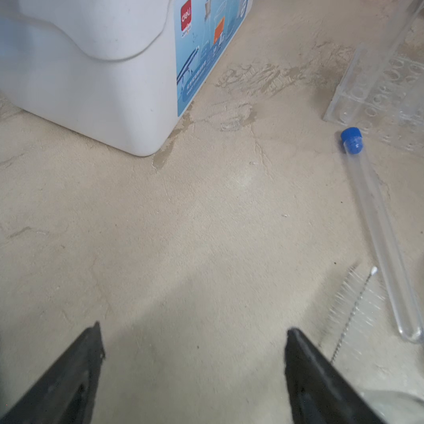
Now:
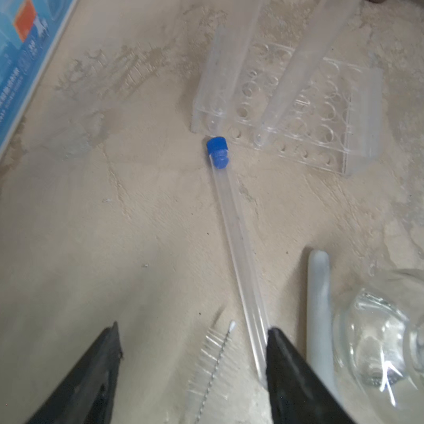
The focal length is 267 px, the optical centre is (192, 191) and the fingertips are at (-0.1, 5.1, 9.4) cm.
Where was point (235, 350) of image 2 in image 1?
[375, 297]
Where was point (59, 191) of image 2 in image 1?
[216, 151]
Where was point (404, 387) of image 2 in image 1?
out of view
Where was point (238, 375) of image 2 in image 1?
[376, 322]
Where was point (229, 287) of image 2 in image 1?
[363, 247]
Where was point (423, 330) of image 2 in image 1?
out of view
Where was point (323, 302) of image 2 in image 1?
out of view
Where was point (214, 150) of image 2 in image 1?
[349, 137]
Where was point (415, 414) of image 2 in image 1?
out of view
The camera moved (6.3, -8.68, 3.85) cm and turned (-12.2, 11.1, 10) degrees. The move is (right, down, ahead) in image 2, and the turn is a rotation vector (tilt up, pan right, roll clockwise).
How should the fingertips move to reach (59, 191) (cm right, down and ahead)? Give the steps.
Match in image 1: (216, 151)
Lens distortion: small
Corrected for the turn = (216, 151) rotated by (12.2, -11.1, -10) degrees = (151, 91)
Parallax in y = 91 - 191 = -100 px
Pixels from centre = 91 - 191 = -100 px
Depth = (focal length * move down - pixels from centre * move ahead) / parallax = (267 * (-8.68) - (-100) * 3.85) / (-100) = (-2317.56 - (-385)) / (-100) = -1932.56 / (-100) = 19.3 cm
Right of the camera = (x - centre x) * depth / focal length = (59 - 192) * 19.3 / 267 = -9.6 cm
Down from the camera = (y - centre y) * depth / focal length = (191 - 191) * 19.3 / 267 = 0.0 cm
Offset = (right, down, depth) - fingertips = (-9.6, 0.0, 19.3) - (-0.1, 5.1, 9.4) = (-9.5, -5.1, 9.9) cm
Between the fingers? no
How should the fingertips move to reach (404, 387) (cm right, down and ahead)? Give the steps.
Match in image 1: out of view, so can't triangulate
Estimated depth ≈ 12.7 cm
Right of the camera ≈ 10.1 cm
Down from the camera ≈ 8.7 cm
Offset = (right, down, depth) - fingertips = (10.1, 8.7, 12.7) - (-0.1, 5.1, 9.4) = (10.2, 3.6, 3.3) cm
Between the fingers? no
